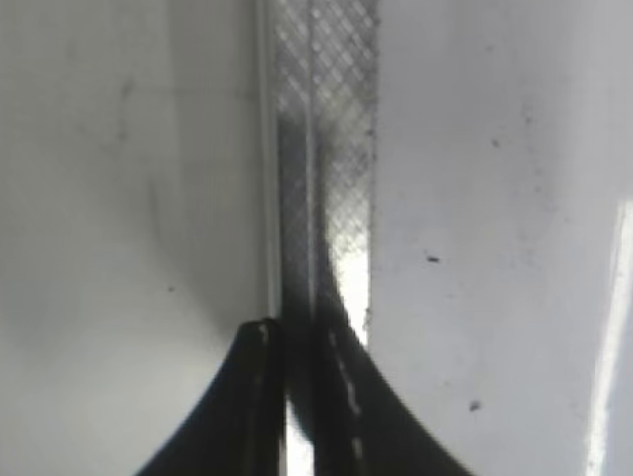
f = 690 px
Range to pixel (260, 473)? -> 7.6 cm
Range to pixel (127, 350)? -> 11.8 cm
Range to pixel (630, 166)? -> 12.3 cm
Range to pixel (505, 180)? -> 11.8 cm
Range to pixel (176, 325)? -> 11.8 cm
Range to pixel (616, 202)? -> 12.4 cm
